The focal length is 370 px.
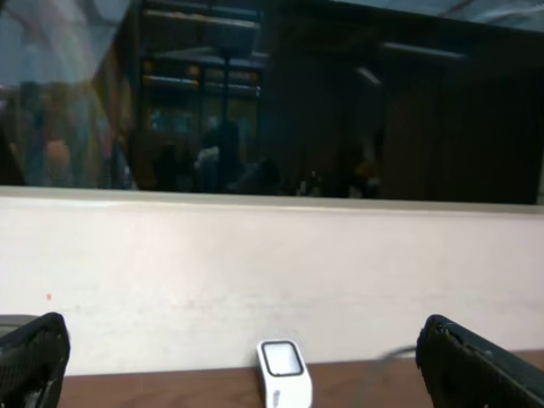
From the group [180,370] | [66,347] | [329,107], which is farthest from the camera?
[329,107]

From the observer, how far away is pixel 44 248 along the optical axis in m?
0.667

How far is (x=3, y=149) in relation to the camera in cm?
66.9

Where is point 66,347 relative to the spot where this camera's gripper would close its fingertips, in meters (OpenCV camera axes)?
(-0.046, 0.005, -0.001)

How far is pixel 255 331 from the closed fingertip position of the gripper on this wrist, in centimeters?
75.0

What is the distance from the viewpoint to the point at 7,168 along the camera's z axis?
2.217 ft

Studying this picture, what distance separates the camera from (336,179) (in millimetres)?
868

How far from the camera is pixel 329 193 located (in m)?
0.868

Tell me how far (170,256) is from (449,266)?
654mm

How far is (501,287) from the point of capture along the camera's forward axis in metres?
0.961

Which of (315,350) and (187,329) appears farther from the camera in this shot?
(315,350)

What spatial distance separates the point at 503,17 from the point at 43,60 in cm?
104.9

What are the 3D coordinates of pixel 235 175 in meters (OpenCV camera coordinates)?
(-0.082, -0.063, 0.802)

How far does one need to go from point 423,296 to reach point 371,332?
153 mm

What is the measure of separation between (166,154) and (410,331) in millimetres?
704

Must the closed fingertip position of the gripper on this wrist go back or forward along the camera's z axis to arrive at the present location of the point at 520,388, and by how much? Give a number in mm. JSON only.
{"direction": "back", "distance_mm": 31}

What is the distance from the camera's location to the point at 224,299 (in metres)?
0.776

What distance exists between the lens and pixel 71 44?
0.676 meters

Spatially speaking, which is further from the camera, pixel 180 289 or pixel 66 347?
pixel 180 289

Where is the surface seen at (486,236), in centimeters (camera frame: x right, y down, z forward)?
(51.7, 7.8, 93.1)

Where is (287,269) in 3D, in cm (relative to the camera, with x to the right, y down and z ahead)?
(3.1, 14.1, 80.4)

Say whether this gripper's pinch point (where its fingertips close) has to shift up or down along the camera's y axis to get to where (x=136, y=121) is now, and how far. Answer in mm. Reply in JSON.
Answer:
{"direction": "up", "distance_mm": 202}

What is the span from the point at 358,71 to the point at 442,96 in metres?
0.229

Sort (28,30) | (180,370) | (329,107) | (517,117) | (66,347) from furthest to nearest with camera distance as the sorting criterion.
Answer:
(517,117), (329,107), (180,370), (28,30), (66,347)

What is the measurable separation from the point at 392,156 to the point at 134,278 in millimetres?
647

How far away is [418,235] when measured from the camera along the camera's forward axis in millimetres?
880
